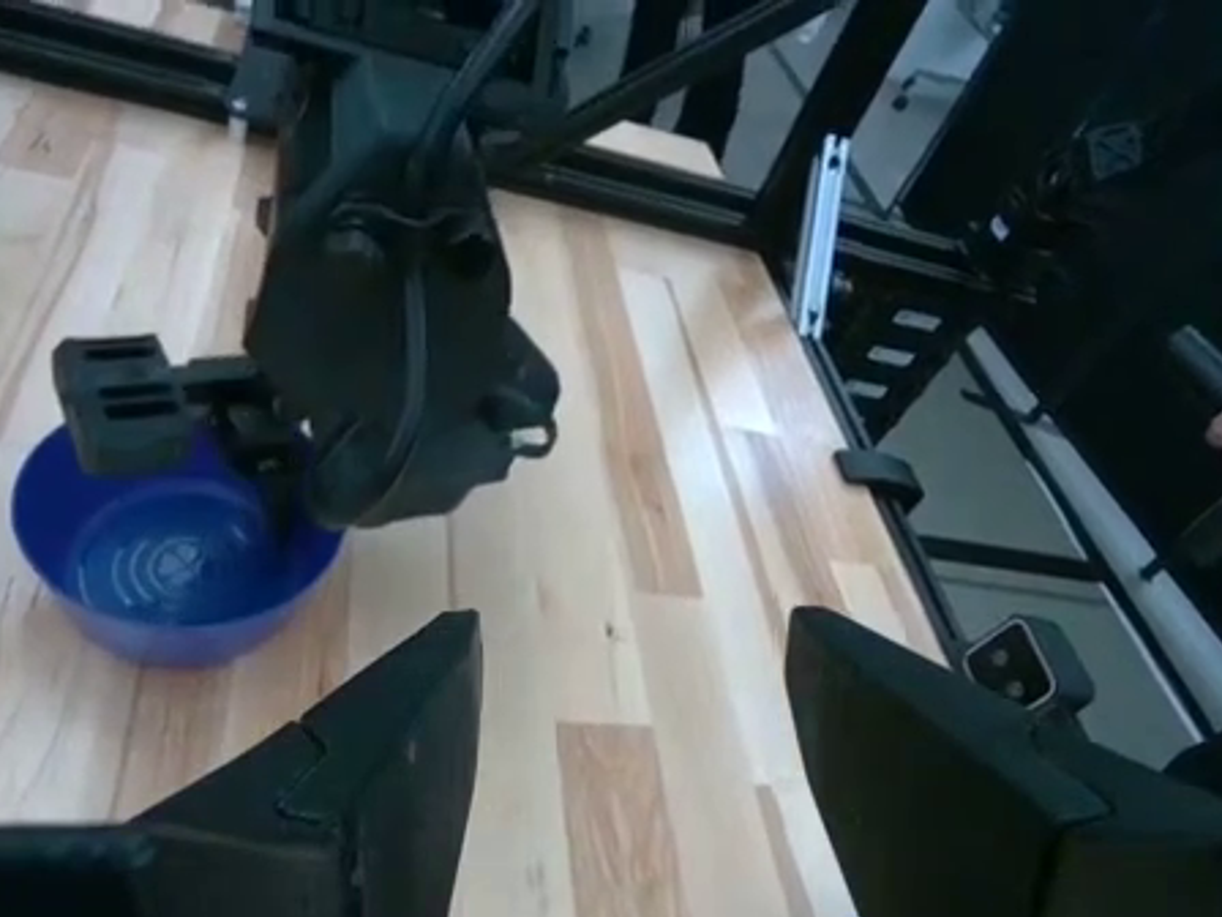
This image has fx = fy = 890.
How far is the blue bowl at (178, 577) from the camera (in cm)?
34.1
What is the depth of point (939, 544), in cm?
218.6
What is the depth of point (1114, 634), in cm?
215.2
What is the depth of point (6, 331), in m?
0.43
